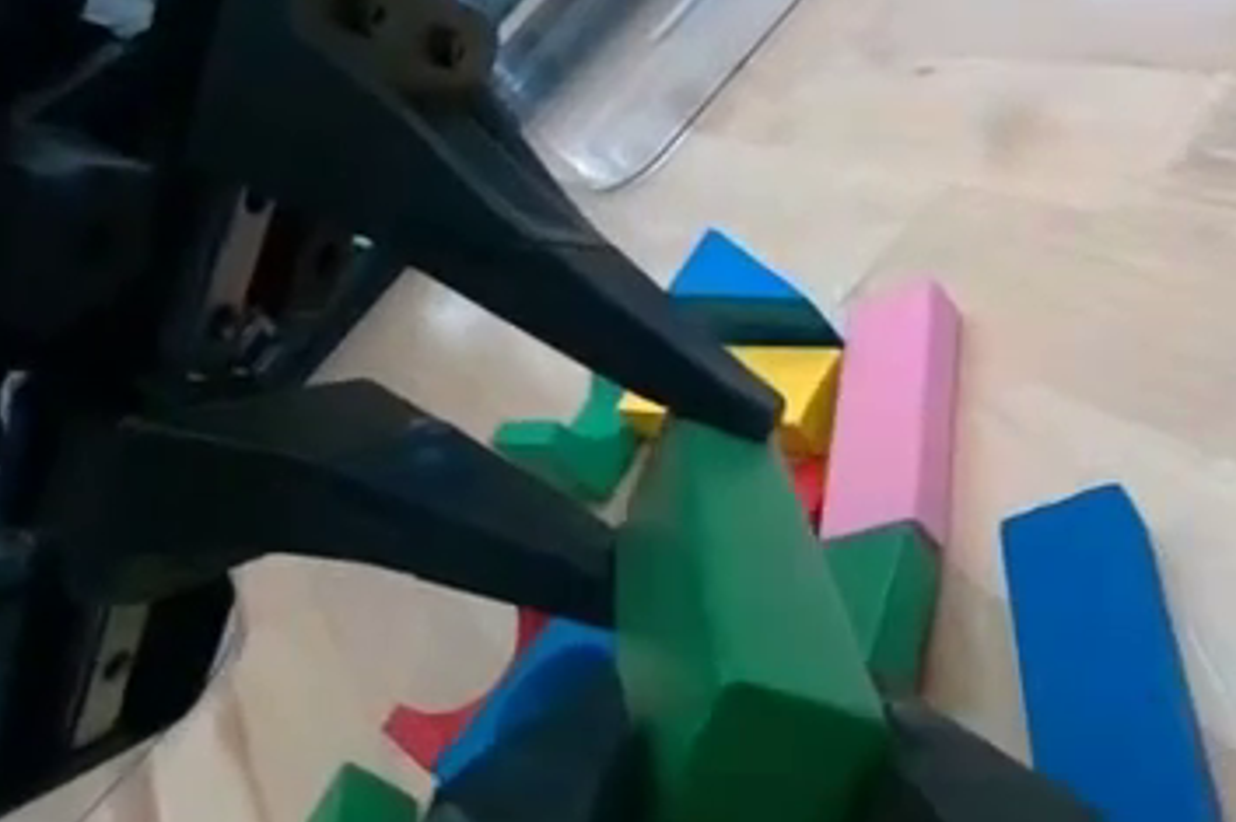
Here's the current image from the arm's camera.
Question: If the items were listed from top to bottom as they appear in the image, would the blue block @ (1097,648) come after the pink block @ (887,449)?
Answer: yes

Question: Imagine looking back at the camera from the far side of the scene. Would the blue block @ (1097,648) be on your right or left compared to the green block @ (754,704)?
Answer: left

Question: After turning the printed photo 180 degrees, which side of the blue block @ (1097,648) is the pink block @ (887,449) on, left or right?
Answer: right

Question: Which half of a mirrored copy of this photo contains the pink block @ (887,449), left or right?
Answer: left

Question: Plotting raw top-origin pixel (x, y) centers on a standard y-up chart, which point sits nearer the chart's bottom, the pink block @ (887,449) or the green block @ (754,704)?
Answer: the pink block

